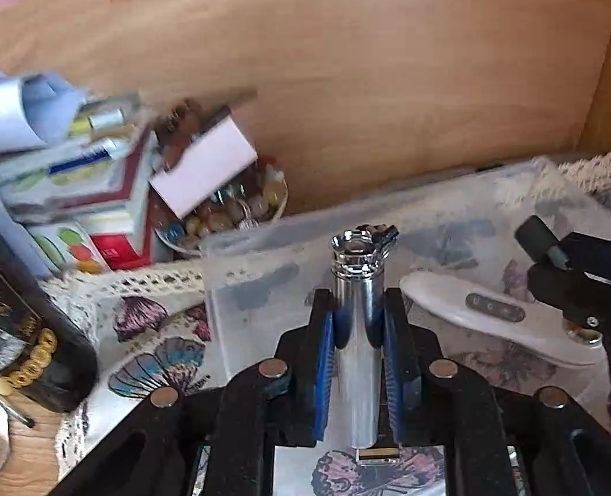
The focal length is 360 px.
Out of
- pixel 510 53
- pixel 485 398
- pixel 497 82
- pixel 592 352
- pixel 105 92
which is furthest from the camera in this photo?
pixel 497 82

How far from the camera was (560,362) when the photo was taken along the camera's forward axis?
17.4 centimetres

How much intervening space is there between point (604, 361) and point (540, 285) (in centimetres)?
13.2

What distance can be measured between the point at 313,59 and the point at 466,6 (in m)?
0.15

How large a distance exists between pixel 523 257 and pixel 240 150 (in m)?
0.23

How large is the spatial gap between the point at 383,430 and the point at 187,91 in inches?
10.72

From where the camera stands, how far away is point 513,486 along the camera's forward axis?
4.0cm

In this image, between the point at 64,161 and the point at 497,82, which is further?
the point at 497,82

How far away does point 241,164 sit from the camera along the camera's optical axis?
232mm

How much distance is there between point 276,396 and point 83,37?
0.28 m

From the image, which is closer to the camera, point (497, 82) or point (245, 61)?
point (245, 61)

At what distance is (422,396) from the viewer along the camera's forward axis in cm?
7.1

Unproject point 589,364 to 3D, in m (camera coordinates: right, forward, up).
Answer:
(0.169, 0.158, -0.079)

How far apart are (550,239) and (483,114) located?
0.823 ft

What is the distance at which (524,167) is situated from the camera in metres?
0.22

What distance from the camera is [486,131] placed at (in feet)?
1.11

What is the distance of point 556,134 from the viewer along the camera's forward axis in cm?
35.7

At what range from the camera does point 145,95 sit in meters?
0.25

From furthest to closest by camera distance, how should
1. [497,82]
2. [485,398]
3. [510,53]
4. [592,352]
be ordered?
1. [497,82]
2. [510,53]
3. [592,352]
4. [485,398]

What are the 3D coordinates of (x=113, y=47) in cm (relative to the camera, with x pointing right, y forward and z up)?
(-15.5, 21.3, 14.5)

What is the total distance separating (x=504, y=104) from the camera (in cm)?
31.7

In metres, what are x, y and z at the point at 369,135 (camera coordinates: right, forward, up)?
(0.059, 0.319, 0.106)

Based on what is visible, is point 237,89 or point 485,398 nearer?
point 485,398
